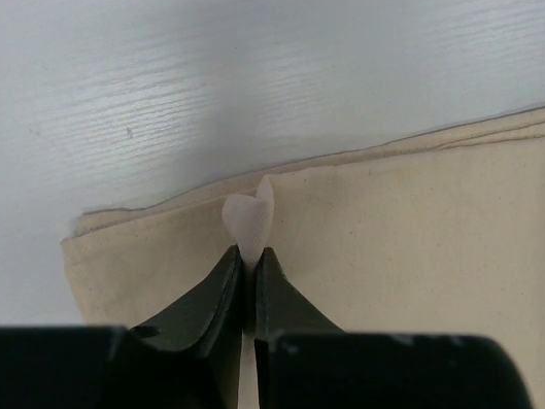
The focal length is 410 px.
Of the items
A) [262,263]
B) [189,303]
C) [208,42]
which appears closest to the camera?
[189,303]

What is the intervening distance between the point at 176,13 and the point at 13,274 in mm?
125

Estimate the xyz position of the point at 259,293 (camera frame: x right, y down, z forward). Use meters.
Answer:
(-0.003, 0.022, 0.099)

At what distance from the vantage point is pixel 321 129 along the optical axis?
0.535 feet

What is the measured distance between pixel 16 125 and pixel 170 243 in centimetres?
7.3

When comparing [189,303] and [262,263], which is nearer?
[189,303]

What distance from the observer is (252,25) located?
150 mm

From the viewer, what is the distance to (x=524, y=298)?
0.196 meters

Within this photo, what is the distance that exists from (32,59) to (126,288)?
97 mm

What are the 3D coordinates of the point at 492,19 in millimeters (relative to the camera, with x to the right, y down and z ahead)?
(86, -72, 158)

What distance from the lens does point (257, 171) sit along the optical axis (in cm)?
16.5

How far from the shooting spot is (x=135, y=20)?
5.71 inches

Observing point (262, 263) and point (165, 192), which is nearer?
point (262, 263)

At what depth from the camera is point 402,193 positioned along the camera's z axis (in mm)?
174

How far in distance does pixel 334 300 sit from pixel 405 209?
0.052m

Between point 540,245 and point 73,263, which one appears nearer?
point 73,263

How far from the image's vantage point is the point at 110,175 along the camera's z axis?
0.160m

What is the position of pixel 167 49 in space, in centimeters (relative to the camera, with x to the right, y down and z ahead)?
(-3.9, -5.7, 14.9)

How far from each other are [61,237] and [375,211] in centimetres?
13.2

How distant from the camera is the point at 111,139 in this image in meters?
0.156

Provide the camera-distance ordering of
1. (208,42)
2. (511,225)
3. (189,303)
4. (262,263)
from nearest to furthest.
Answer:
(189,303), (262,263), (208,42), (511,225)

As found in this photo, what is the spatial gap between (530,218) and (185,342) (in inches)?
6.99

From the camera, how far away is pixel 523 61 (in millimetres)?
164
